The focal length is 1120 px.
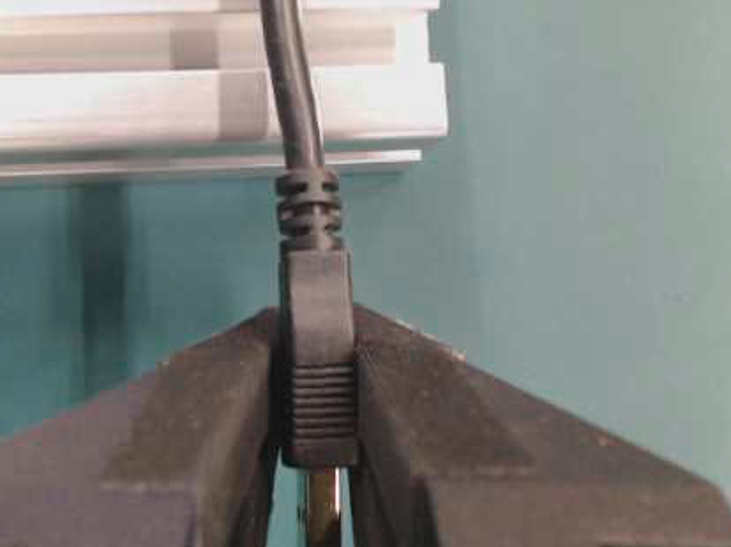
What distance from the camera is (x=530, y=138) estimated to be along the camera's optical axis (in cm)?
19.5

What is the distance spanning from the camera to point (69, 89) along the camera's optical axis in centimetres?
15.5

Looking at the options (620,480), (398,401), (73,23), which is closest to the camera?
(620,480)

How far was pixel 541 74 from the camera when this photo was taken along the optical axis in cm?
19.7

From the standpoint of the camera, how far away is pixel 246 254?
0.604ft

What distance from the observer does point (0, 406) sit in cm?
17.5

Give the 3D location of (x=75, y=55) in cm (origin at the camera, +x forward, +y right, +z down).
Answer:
(16.3, -4.3, -3.2)

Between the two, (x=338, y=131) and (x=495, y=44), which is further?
(x=495, y=44)

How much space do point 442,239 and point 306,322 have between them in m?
0.06

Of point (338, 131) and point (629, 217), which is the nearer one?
point (338, 131)

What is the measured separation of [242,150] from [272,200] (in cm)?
2.0

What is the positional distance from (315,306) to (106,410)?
0.04 meters

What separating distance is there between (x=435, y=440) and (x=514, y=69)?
11.5 cm

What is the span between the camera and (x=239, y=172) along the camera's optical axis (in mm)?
178

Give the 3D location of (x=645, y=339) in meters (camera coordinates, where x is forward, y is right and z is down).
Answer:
(0.195, 0.048, 0.011)

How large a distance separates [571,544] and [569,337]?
11.9 cm

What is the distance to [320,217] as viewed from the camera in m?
0.15

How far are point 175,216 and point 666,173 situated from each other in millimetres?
85

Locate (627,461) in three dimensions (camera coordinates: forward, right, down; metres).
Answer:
(0.088, 0.020, 0.014)

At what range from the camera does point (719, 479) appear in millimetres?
195

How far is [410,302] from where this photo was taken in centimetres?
18.9

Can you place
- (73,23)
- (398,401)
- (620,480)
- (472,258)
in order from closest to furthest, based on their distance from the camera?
(620,480) < (398,401) < (73,23) < (472,258)

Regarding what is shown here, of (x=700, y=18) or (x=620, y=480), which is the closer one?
(x=620, y=480)
